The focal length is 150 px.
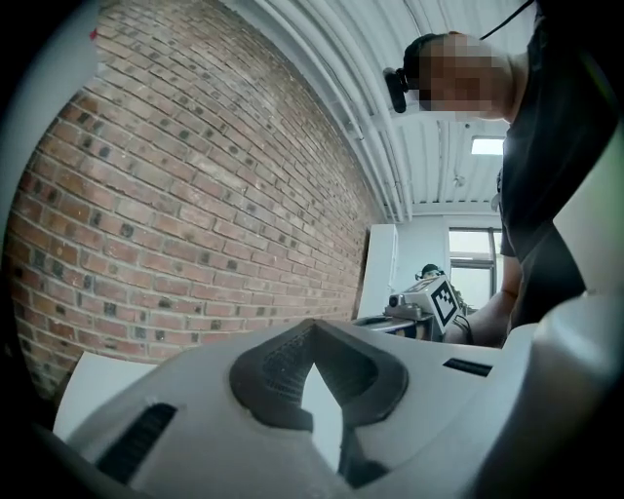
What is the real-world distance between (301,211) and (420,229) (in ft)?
8.549

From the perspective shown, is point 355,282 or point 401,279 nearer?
point 355,282

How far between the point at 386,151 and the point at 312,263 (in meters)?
1.638

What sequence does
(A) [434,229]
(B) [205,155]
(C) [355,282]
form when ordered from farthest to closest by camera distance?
1. (A) [434,229]
2. (C) [355,282]
3. (B) [205,155]

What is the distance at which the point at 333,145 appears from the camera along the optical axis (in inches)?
42.96

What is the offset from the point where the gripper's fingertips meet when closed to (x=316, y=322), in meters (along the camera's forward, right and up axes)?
(-0.010, -0.004, -0.002)

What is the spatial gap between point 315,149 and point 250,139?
501 mm

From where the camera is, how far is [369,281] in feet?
4.739

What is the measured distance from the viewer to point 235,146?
1.620 feet

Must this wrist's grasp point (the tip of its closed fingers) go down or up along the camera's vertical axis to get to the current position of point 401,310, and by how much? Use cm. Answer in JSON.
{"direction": "down", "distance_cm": 4.4}

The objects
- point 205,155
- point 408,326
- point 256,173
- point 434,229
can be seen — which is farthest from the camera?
point 434,229

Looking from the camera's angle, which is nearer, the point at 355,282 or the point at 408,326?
the point at 408,326

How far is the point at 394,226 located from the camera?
4.953 ft

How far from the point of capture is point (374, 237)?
5.153 ft

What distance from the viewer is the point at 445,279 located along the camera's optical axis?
0.174m

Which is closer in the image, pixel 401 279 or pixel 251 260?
pixel 251 260

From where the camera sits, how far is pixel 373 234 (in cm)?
158.9

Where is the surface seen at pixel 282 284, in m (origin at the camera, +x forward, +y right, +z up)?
(0.721, -0.142, -0.191)

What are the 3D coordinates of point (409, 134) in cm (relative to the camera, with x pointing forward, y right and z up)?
(130.9, 118.1, 132.6)

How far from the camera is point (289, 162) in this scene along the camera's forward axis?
0.723 meters

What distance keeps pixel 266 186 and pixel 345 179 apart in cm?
86.8

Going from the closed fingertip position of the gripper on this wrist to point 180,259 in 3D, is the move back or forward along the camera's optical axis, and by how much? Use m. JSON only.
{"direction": "forward", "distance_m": 0.271}

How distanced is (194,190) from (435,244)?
3122 millimetres

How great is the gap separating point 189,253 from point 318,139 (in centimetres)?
104.3

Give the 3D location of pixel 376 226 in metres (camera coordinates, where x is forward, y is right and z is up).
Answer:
(1.600, 0.758, 0.225)

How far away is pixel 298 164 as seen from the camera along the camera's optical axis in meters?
0.780

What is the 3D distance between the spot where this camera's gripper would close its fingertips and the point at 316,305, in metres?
0.911
